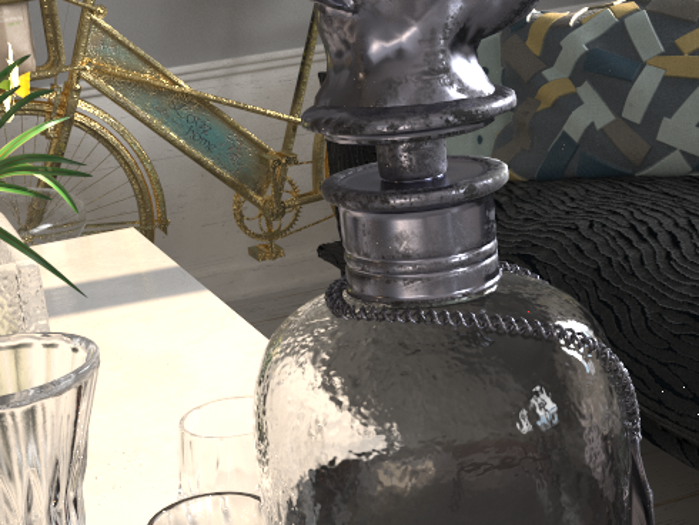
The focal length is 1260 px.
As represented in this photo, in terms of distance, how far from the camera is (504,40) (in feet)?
7.49

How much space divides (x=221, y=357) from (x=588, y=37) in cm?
122

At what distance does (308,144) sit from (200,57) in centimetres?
36

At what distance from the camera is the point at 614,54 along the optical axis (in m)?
2.13

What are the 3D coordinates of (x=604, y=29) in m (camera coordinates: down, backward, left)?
(-0.39, -2.15, -0.43)

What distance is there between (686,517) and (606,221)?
0.44 m

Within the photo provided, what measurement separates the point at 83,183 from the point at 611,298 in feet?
5.29

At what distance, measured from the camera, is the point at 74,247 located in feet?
5.45

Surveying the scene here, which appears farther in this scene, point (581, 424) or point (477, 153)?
point (477, 153)

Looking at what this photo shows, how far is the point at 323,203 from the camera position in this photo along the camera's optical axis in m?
3.23

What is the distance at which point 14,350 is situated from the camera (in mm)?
515

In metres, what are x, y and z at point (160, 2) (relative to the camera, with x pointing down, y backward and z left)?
(-0.62, -2.97, 0.45)

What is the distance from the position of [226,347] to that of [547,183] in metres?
1.10

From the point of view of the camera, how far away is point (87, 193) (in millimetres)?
2992

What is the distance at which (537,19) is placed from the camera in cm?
224

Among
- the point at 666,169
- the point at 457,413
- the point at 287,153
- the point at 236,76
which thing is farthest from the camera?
the point at 236,76

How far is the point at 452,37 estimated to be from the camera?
0.45 metres

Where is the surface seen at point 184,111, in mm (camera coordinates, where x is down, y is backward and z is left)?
(-341, -2844, 374)

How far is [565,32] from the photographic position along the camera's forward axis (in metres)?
2.19

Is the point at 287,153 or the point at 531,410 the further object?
the point at 287,153

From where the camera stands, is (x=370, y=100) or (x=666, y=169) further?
(x=666, y=169)

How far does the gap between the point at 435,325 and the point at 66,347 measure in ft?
0.51

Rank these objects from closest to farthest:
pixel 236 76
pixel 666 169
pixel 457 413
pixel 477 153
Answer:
pixel 457 413 → pixel 666 169 → pixel 477 153 → pixel 236 76
